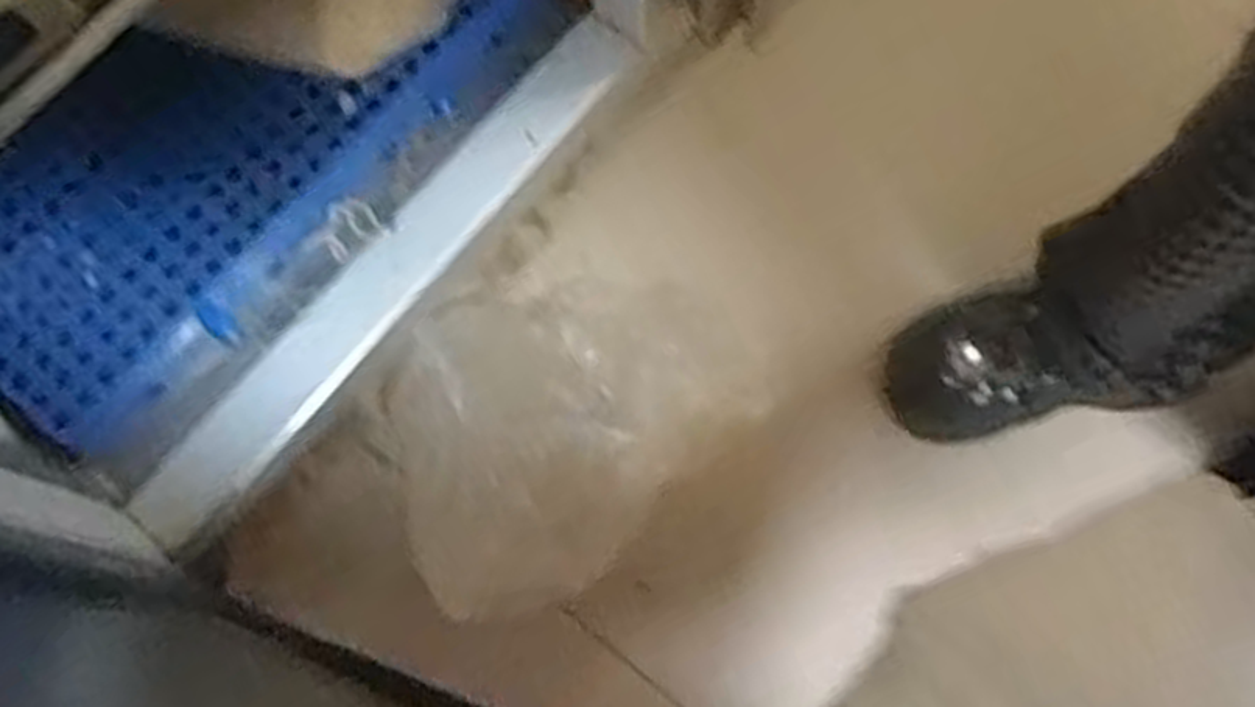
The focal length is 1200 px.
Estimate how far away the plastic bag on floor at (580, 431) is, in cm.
95.7
